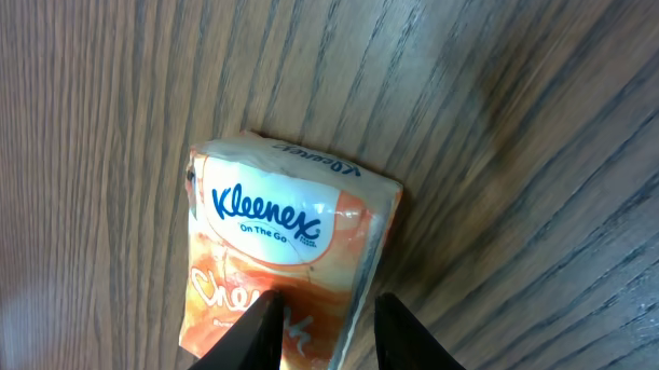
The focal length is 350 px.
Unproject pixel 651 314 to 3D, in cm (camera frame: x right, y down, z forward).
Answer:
(7.6, 3.0, 8.1)

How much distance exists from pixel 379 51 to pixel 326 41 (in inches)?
0.58

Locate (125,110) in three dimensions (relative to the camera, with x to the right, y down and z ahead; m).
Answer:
(-0.076, -0.028, 0.130)

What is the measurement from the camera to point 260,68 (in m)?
0.10

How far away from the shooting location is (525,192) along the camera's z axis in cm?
8.4

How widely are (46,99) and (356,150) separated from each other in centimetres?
13.9

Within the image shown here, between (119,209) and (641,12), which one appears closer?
(641,12)

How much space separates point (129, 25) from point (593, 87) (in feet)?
0.44

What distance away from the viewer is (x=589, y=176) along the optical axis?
0.08 meters

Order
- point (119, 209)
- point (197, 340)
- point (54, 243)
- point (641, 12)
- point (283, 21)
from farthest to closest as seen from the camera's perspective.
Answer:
point (54, 243), point (119, 209), point (197, 340), point (283, 21), point (641, 12)

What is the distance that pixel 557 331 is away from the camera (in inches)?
3.62

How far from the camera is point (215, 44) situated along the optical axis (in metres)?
0.11

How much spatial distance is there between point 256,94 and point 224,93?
0.01m

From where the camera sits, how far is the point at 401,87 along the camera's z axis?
0.289ft

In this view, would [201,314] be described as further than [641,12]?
Yes

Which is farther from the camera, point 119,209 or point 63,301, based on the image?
point 63,301

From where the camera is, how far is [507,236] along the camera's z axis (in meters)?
0.09

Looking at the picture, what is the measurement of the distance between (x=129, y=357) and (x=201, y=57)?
0.17 m

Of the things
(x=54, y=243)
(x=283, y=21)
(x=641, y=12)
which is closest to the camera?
(x=641, y=12)

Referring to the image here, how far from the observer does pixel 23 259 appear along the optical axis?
0.20m

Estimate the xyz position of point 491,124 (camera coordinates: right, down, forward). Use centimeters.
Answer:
(3.8, -1.4, 8.2)

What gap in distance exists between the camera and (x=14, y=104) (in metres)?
0.16
